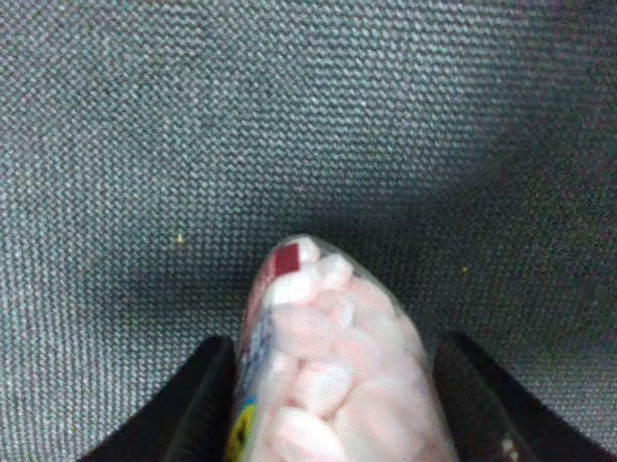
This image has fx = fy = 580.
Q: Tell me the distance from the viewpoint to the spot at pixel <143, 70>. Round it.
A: 0.11 metres.
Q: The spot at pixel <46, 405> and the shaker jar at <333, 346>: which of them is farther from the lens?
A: The spot at pixel <46, 405>.
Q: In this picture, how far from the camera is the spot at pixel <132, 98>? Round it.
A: 0.12 metres.
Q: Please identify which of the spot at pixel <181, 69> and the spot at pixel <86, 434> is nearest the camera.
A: The spot at pixel <181, 69>.
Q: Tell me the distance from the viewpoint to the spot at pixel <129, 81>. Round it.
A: 0.11 metres.
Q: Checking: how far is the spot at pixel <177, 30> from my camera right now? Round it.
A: 0.11 metres.
